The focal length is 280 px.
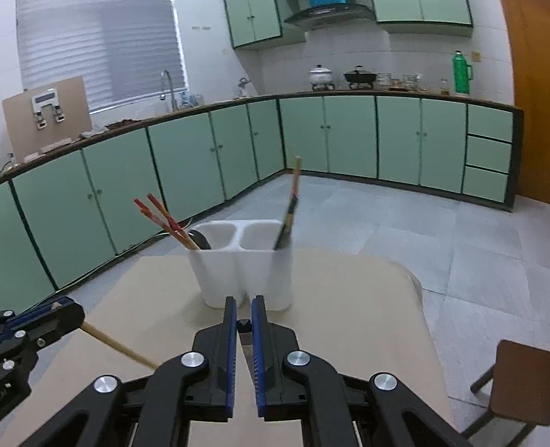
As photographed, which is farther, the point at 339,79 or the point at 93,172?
the point at 339,79

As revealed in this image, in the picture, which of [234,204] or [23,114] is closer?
[23,114]

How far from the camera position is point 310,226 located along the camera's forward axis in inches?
66.59

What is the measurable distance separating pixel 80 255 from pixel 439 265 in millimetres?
1880

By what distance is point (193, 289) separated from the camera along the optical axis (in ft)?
1.541

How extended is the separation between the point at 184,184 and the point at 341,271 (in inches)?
59.70

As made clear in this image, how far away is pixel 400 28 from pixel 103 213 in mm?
2536

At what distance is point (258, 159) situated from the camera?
7.691 ft

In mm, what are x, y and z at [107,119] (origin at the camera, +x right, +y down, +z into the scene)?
(-1203, -782, 1692)

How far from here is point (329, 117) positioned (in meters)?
2.207

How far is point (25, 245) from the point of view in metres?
1.001

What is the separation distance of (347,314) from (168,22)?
258.7cm

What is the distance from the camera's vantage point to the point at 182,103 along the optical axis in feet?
7.070

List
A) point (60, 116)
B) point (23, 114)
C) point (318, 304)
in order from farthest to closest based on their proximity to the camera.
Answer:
1. point (60, 116)
2. point (23, 114)
3. point (318, 304)

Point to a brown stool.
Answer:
[523,383]

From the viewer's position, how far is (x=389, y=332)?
0.344 metres

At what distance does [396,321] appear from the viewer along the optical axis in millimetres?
359

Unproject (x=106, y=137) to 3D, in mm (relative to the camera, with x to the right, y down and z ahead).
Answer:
(-903, -478, 1282)
